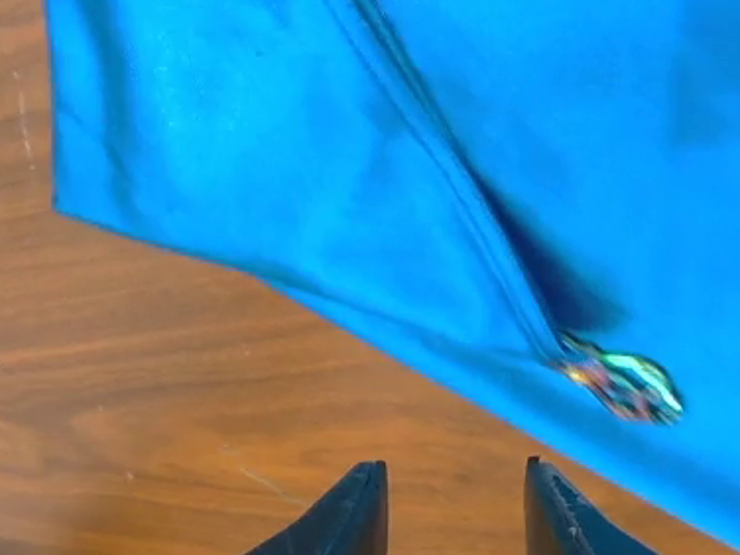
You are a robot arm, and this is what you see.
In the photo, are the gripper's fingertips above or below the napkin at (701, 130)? In the photo, the gripper's fingertips are below the napkin at (701, 130).
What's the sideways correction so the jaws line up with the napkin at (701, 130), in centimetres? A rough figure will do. Roughly 6 cm to the right for the napkin at (701, 130).
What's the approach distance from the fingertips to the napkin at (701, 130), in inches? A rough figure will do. Close to 4 in.
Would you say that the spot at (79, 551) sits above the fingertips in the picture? No.
